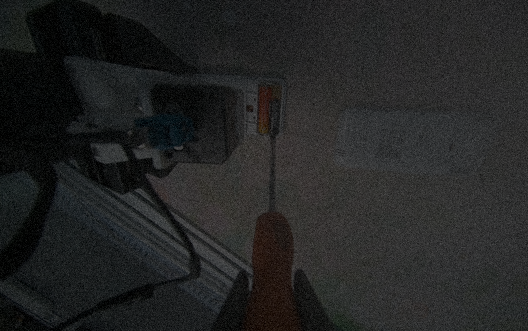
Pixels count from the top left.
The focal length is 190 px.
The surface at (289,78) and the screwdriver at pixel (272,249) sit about 15 cm from each other.
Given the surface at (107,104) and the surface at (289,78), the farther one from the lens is the surface at (289,78).
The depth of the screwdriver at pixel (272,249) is 9 cm.
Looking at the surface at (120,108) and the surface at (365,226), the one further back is the surface at (365,226).
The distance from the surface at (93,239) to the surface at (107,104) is 34 cm.
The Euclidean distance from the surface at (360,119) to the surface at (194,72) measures 17 cm.
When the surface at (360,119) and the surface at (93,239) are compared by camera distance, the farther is the surface at (93,239).
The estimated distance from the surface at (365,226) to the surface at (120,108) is 25 cm.
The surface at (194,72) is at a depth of 19 cm.
